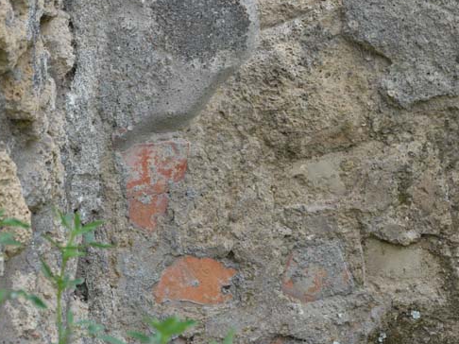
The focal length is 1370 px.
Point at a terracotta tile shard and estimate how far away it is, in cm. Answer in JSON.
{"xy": [153, 179], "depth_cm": 199.8}
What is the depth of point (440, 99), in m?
2.038
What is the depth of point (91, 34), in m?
1.960
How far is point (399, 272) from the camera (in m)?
2.091
